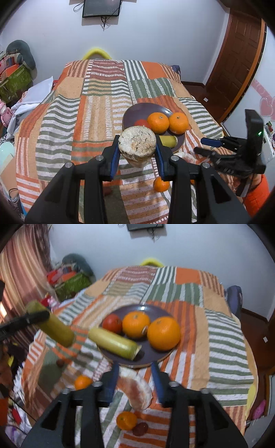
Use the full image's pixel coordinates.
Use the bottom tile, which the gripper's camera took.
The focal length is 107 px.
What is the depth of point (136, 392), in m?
0.159
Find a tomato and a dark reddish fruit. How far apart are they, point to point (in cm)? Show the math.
Tomato: at (112, 324), depth ≈ 22.5 cm
Dark reddish fruit: at (140, 428), depth ≈ 11.6 cm
Gap in the image plane ≈ 17.6 cm
Depth gap = 22.5 - 11.6 = 10.9 cm
Total distance = √(gap in the image plane² + depth gap²) = √(17.6² + 10.9²) = 20.7 cm
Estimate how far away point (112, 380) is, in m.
0.084
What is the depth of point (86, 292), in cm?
43.6
